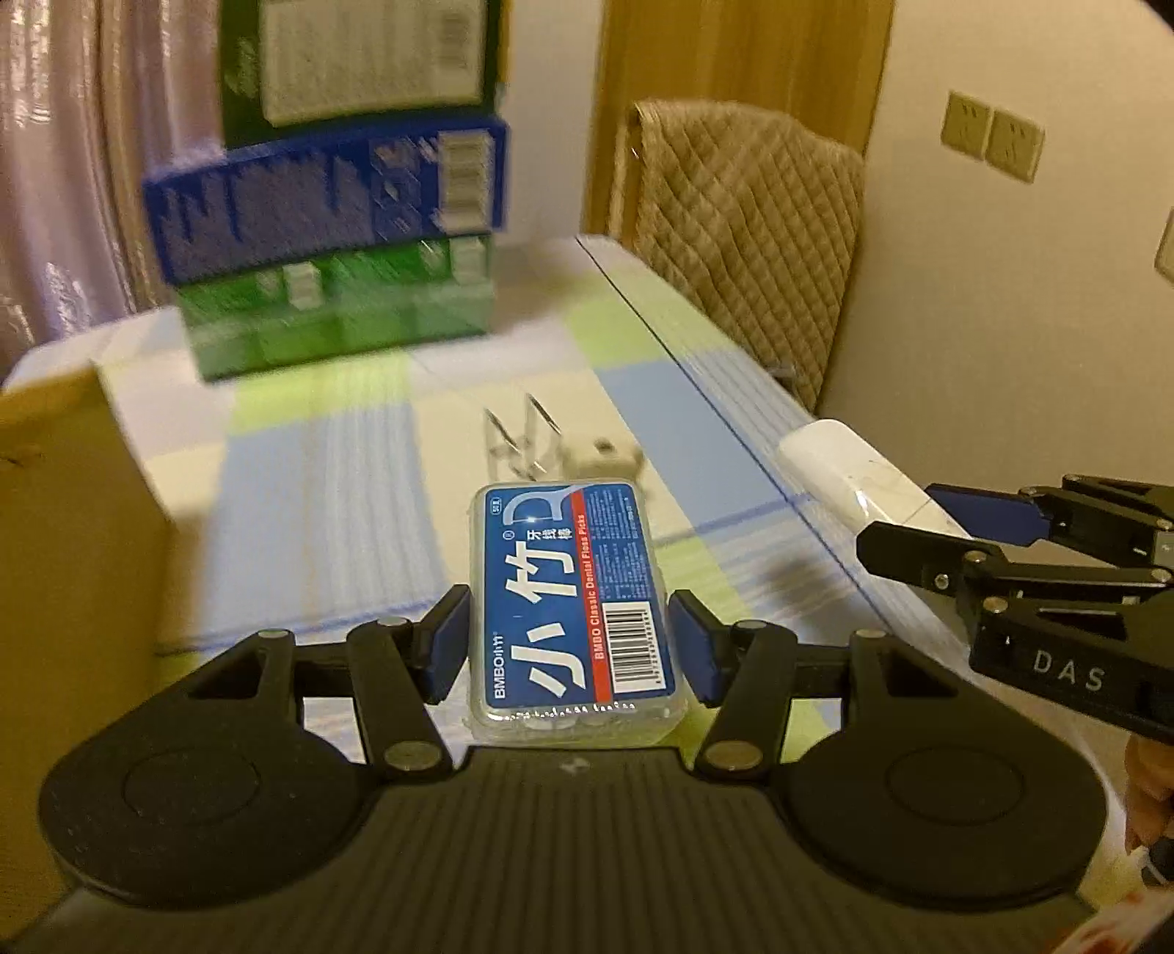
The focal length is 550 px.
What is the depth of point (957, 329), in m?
0.671
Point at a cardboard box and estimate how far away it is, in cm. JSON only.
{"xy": [291, 200], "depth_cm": 32.0}
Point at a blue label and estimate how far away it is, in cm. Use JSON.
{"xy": [572, 614], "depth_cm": 13.4}
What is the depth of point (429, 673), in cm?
10.3
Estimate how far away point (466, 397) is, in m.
0.400
